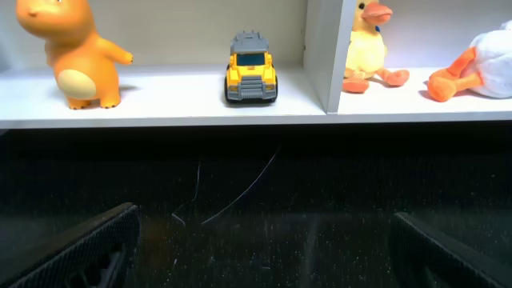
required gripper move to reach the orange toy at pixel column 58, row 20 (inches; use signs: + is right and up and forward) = -7.8, 2.8, 7.6
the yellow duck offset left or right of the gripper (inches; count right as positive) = 5.2
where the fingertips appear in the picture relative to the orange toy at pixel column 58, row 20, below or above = below
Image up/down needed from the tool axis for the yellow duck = up
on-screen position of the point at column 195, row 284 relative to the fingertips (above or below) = below
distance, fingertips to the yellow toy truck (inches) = 8.6
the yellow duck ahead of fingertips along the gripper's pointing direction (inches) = 11.7
